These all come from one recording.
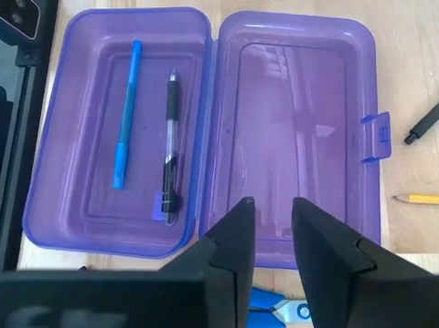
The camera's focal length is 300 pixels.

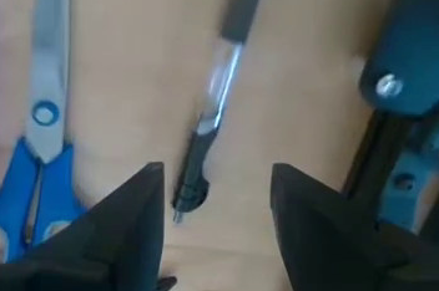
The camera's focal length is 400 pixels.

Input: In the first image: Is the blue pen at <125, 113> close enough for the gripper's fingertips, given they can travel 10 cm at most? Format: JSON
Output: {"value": false}
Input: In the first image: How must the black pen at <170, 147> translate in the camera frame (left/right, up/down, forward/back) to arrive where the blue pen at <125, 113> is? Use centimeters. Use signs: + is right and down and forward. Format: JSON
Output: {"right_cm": -4.6, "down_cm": -3.3, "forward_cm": 1.3}
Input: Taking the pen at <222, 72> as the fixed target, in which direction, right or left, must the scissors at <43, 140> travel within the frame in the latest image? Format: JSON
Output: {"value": "right"}
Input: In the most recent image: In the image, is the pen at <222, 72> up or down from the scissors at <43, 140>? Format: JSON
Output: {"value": "up"}
